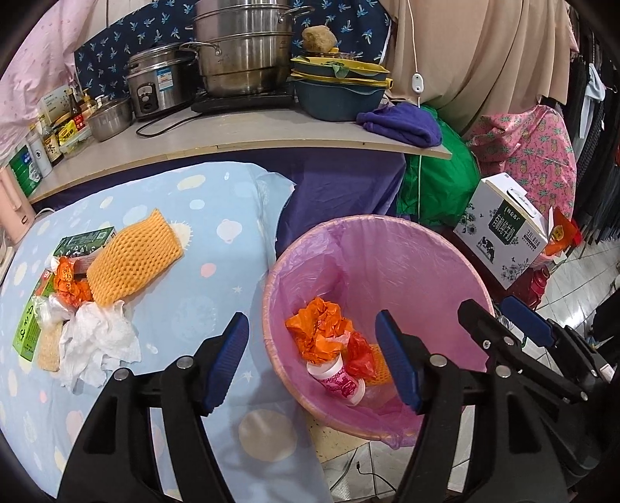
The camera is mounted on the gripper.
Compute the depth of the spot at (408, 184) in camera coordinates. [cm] ~61.3 cm
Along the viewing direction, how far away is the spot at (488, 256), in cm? ~57.9 cm
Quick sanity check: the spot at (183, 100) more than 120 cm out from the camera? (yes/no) no
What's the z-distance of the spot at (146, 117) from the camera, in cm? ~56.0 cm
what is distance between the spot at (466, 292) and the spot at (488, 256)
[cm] ~48.8 cm
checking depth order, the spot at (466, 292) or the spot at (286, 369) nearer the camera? the spot at (286, 369)
